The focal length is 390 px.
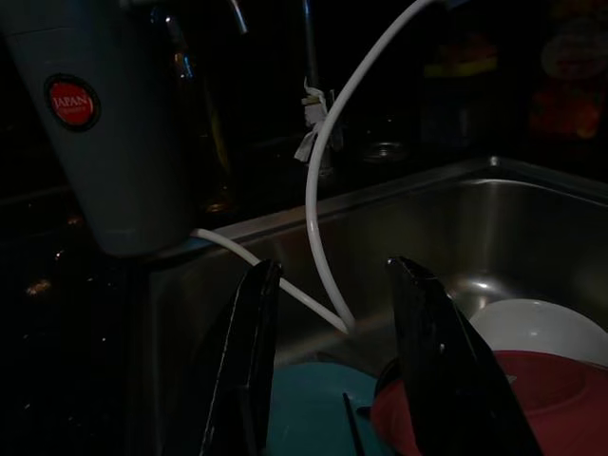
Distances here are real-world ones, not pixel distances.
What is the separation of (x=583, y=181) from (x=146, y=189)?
1.648 feet

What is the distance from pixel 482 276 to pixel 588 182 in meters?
0.189

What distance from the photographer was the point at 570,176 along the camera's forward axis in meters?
0.483

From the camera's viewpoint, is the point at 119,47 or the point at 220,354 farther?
the point at 119,47

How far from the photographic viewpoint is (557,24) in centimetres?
49.6

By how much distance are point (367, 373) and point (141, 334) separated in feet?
0.934

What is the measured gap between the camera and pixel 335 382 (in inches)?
18.25

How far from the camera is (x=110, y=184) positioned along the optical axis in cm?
35.7

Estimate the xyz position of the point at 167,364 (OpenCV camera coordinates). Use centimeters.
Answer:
(-12.1, 12.1, 33.4)

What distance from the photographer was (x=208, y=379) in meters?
0.066

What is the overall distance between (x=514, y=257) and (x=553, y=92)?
23.3 cm

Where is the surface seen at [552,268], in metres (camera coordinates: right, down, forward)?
(0.322, 0.056, 0.500)

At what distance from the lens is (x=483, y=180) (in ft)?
1.777

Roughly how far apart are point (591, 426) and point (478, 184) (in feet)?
1.197

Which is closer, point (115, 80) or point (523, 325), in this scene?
point (115, 80)

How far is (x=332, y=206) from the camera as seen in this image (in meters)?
0.497

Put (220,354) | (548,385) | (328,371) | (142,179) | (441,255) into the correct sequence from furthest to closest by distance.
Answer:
(441,255) → (328,371) → (142,179) → (548,385) → (220,354)

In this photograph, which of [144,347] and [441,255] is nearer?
[144,347]

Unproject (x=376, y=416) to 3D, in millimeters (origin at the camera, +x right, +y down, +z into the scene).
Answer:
(61, 168, 335)

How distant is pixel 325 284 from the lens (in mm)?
345

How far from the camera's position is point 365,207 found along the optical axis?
50.1 centimetres

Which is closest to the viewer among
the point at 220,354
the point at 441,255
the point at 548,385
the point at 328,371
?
the point at 220,354

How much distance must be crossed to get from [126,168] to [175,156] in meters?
0.053
